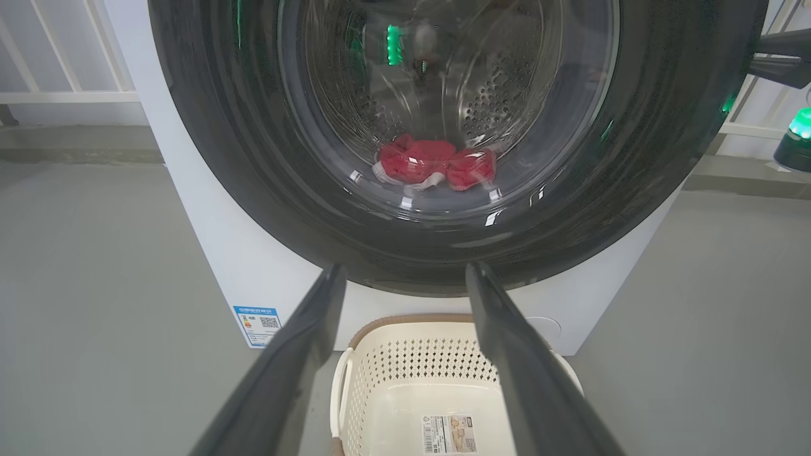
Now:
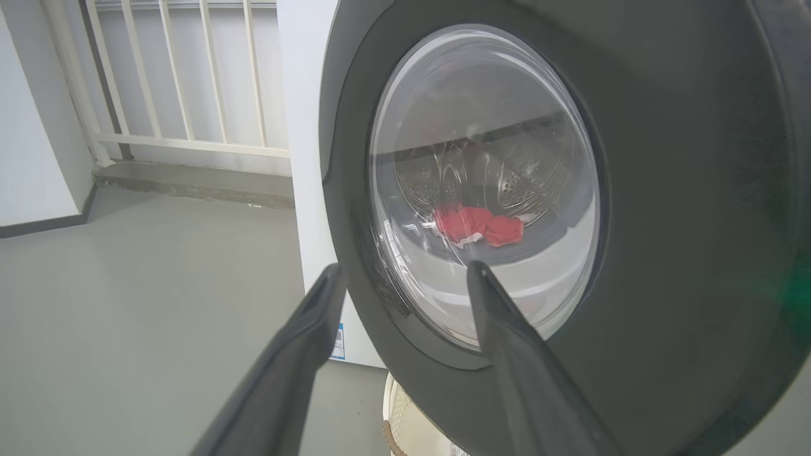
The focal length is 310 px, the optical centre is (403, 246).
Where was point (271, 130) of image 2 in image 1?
hidden
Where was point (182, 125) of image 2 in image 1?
[63, 74]
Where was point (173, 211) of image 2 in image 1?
[75, 183]
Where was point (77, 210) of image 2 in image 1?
out of view
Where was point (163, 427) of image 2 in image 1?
out of view
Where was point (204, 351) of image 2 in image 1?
[114, 357]
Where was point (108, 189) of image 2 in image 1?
out of view
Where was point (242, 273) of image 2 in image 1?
[162, 252]
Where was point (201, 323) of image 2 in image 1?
[109, 321]
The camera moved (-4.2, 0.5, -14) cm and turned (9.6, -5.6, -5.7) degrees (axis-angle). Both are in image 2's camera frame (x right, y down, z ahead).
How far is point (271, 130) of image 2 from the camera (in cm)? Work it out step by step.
In image 1: hidden, so can't triangulate
Depth ≈ 135.7 cm
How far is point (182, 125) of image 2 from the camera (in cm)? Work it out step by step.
In image 1: (63, 74)
Lens distortion: too large to triangulate
Depth ≈ 138.3 cm
